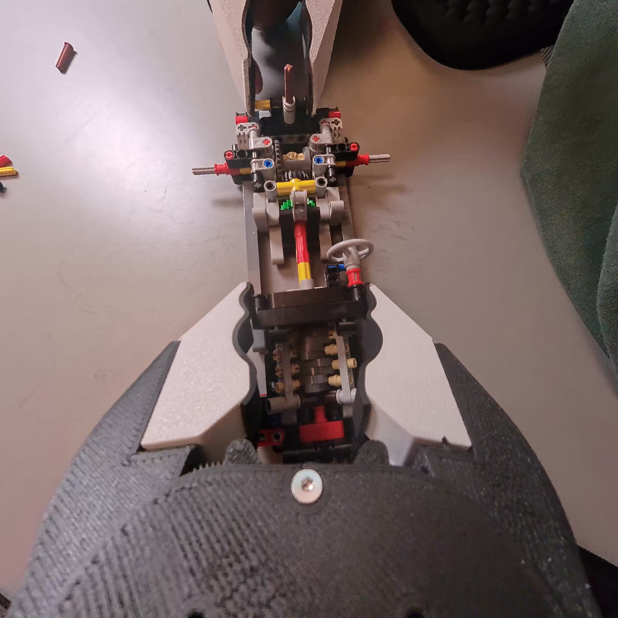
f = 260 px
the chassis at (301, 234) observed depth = 0.156 m
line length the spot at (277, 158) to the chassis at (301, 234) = 0.056 m
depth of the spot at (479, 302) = 0.178 m
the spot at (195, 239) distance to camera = 0.182 m
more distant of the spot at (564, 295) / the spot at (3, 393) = the spot at (564, 295)
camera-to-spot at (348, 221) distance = 0.179 m
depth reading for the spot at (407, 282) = 0.180 m
